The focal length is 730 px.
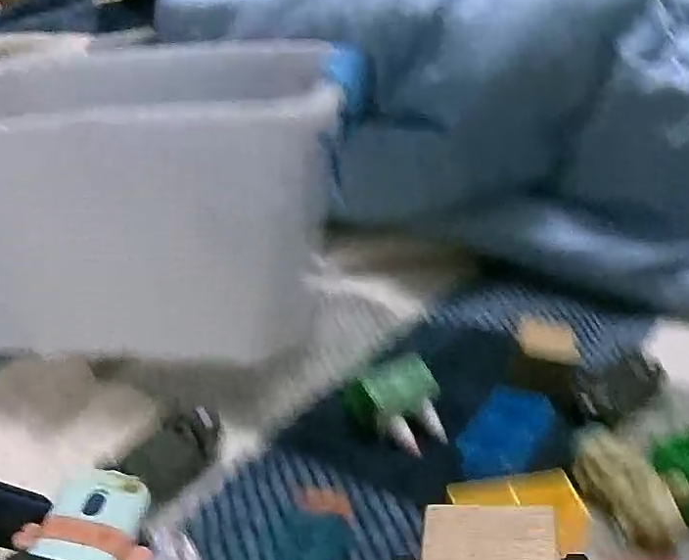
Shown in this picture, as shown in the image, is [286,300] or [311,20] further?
[311,20]

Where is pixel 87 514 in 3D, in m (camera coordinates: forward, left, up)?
(0.193, 0.076, -0.063)

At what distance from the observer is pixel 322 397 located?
352mm

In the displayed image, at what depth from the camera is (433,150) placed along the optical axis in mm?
447

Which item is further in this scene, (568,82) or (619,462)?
(568,82)

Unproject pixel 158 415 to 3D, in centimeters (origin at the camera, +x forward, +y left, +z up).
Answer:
(34.1, 9.1, -6.2)

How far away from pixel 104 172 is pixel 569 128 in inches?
10.80

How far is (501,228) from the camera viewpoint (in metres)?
0.45

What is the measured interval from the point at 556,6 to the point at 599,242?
150 millimetres

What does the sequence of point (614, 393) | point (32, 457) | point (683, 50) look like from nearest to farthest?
point (32, 457) < point (614, 393) < point (683, 50)

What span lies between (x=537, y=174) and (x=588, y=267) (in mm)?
68

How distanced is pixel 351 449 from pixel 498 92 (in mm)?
230

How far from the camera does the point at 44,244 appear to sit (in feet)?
1.15

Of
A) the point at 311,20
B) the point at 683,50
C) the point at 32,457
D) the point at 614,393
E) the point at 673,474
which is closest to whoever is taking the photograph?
the point at 673,474

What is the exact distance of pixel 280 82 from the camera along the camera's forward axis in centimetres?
46.6

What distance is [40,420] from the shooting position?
337mm

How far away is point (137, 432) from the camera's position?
1.081 feet

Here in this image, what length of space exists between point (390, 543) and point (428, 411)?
77mm

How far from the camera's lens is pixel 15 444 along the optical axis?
31.8 centimetres

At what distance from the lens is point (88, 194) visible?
33.2 cm

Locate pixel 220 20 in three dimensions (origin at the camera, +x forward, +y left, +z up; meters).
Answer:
(0.655, 0.123, 0.245)

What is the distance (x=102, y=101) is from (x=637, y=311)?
1.259ft

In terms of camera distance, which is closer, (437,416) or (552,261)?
(437,416)
